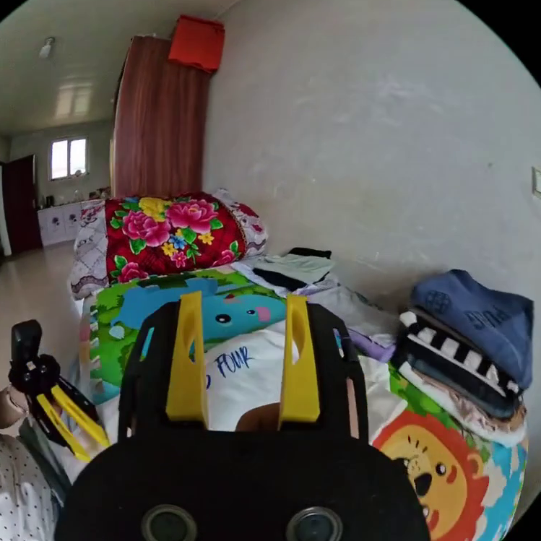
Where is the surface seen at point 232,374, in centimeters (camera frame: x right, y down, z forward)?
(-7.7, 22.0, 38.9)

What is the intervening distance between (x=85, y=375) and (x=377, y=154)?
1465mm

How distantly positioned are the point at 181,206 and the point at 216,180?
2.296 feet

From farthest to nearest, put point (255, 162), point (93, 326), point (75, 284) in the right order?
point (255, 162) → point (75, 284) → point (93, 326)

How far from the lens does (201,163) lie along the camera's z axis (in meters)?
1.82

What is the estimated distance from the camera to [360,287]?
41.83 inches

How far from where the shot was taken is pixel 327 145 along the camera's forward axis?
40.74 inches

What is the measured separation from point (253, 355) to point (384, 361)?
0.45 metres

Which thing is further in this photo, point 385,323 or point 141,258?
point 141,258

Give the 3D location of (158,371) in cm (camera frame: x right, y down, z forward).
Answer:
(-4.1, 3.7, 6.2)

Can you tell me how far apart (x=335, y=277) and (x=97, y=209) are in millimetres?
1514

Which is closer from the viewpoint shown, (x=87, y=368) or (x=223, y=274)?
(x=87, y=368)

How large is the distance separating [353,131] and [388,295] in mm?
858

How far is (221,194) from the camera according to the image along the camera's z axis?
149.0 cm

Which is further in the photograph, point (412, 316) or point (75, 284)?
point (75, 284)

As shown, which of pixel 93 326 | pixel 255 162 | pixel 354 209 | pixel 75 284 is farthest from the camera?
pixel 255 162

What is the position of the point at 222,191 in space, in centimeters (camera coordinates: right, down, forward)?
(-37.2, -63.9, 154.9)

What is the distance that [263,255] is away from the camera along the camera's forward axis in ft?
4.84

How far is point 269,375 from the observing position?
0.41 meters

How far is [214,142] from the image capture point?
66.91 inches

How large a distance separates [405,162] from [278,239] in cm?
91.4

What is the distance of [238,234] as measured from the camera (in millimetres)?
1255

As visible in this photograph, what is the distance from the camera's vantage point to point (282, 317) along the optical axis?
2.555ft
